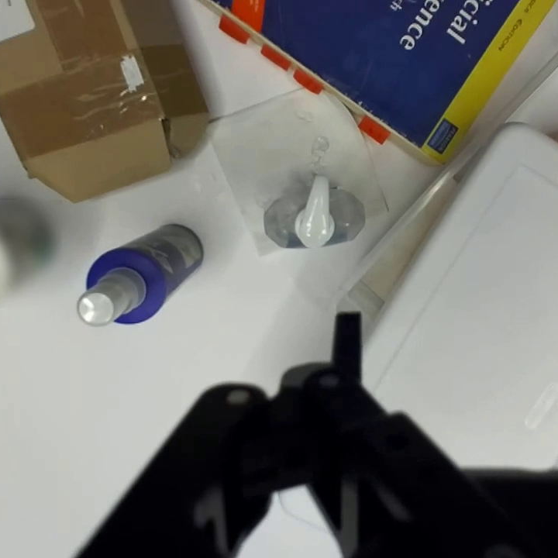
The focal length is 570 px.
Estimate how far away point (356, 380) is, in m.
0.126
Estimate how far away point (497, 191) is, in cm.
39.8
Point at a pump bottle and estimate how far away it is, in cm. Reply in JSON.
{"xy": [316, 221], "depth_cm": 34.4}
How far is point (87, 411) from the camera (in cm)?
53.5
